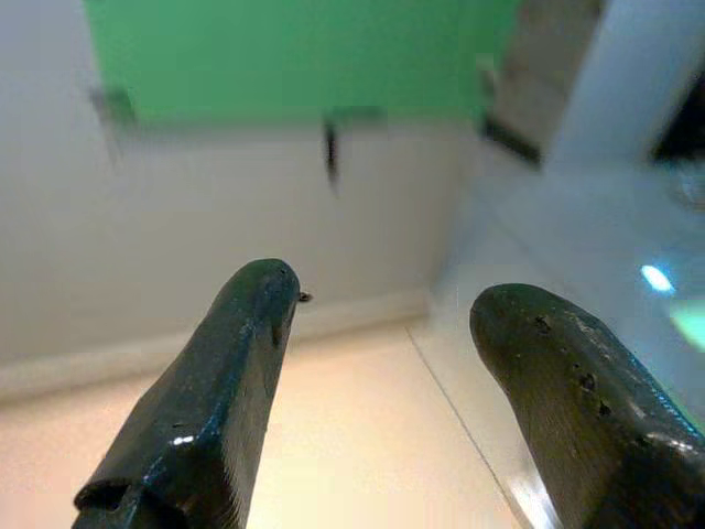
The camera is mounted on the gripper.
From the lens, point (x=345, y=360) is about 0.948 meters away.
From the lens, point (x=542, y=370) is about 0.074 meters away.
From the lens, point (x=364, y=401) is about 0.881 meters away.
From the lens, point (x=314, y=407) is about 0.865 meters away.
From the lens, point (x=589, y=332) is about 0.072 meters away.
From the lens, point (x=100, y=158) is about 0.627 meters away.
